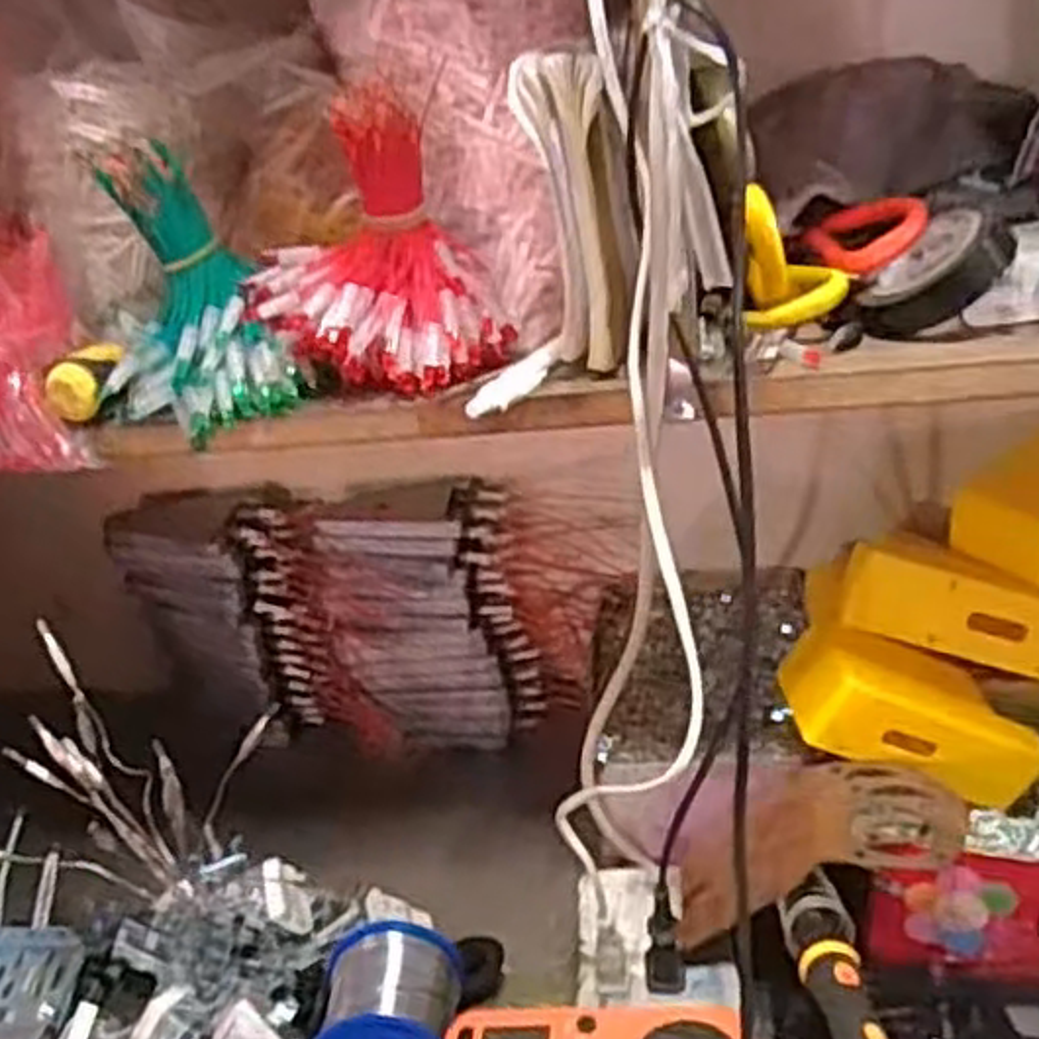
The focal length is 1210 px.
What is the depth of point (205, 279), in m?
0.50
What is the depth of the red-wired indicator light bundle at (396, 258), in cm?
52.1
